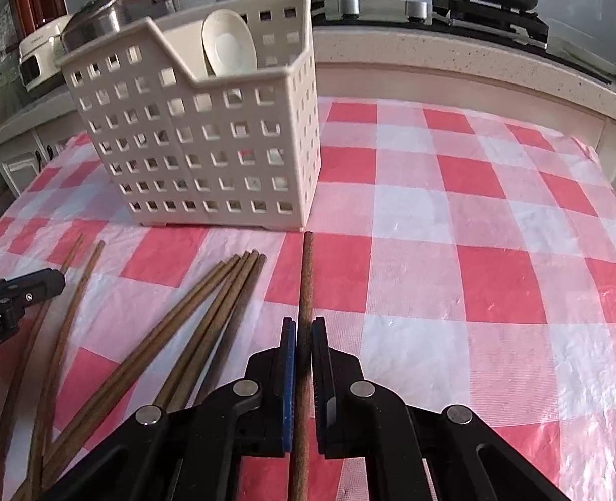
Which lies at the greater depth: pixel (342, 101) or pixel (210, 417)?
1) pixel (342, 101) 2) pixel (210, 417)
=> 1
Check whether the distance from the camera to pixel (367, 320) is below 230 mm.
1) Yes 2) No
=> 1
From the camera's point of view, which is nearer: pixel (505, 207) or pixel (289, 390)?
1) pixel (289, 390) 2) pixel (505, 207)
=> 1
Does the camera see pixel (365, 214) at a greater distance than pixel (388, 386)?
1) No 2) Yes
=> 2
